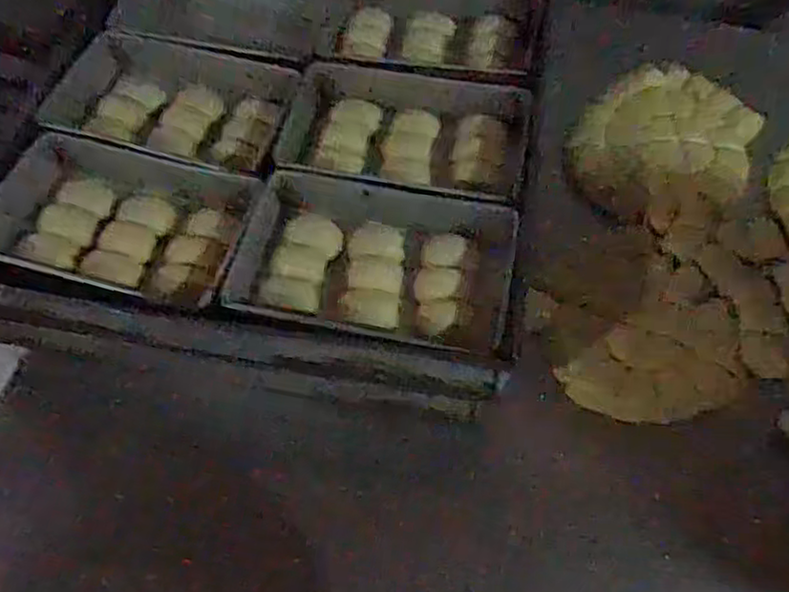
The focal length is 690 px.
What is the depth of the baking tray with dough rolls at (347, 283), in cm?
55.1
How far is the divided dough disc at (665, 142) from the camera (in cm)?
69.6
